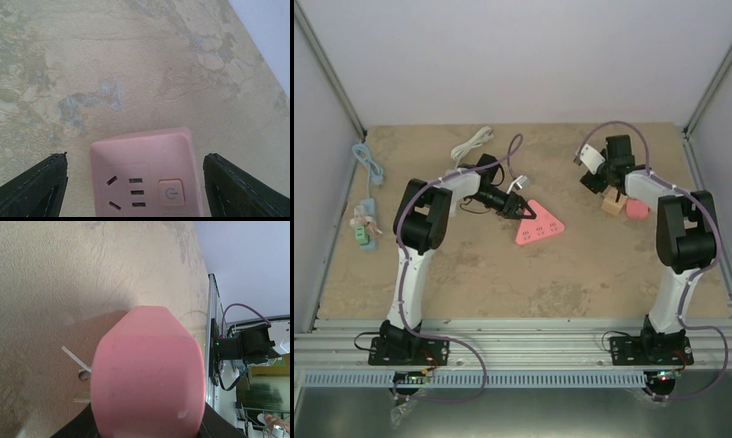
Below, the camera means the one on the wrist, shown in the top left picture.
Centering the tool tip on the socket at pixel column 143, row 177 calls for a sideways translation of 5 millimeters right.
To bring the jaws onto the socket at pixel column 143, row 177 vertically in the wrist view, the gripper should travel 9 millimeters down.
